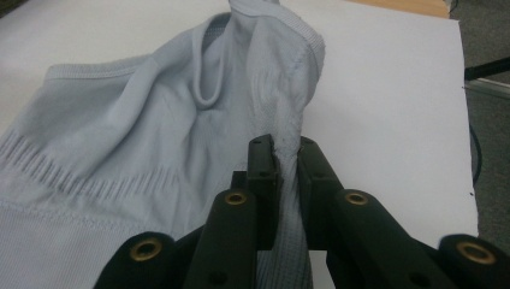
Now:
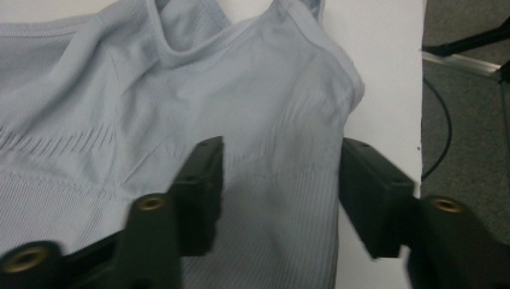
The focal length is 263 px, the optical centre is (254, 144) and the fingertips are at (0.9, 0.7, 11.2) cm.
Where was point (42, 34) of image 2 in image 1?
[102, 75]
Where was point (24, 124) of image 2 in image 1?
[90, 168]
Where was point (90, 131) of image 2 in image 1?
[151, 173]
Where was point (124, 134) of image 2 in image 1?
[185, 176]
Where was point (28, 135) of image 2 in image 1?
[91, 178]
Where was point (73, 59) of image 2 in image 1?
[133, 100]
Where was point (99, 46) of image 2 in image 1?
[153, 86]
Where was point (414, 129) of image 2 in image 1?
[464, 172]
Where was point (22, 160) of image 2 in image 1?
[91, 205]
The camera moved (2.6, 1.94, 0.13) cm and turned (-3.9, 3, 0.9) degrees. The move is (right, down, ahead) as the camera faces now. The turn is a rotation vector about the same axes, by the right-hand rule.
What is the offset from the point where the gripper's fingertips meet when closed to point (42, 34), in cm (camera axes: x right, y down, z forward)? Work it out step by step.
Match in image 1: (102, 75)
Lens distortion: small
Without the rotation = (102, 75) rotated by (3.9, -3, -0.9) degrees = (78, 55)
Parallax in x = 78 - 42 = 36 px
Pixels from centre = 78 - 254 = -176 px
Depth = (focal length * move right - pixels from centre * move ahead) / parallax = (263 * 2.6 - (-176) * 0.13) / 36 = (683.8 - (-22.88)) / 36 = 706.68 / 36 = 19.6 cm
Right of the camera ~ -16.0 cm
Down from the camera ~ -8.3 cm
From the fingertips = (right, down, depth) - fingertips = (-16.0, -8.3, 19.6) - (0.9, 0.7, 11.2) = (-16.9, -9.0, 8.4) cm
Between the fingers? no
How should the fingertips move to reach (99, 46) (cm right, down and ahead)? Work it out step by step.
Match in image 1: (153, 86)
Lens distortion: small
Without the rotation = (153, 86) rotated by (3.9, -3, -0.9) degrees = (134, 67)
Parallax in x = 134 - 99 = 35 px
Pixels from centre = 134 - 254 = -120 px
Depth = (focal length * move right - pixels from centre * move ahead) / parallax = (263 * 2.6 - (-120) * 0.13) / 35 = (683.8 - (-15.6)) / 35 = 699.4 / 35 = 20.0 cm
Right of the camera ~ -12.0 cm
Down from the camera ~ -7.5 cm
From the fingertips = (right, down, depth) - fingertips = (-12.0, -7.5, 20.0) - (0.9, 0.7, 11.2) = (-12.9, -8.2, 8.8) cm
Between the fingers? no
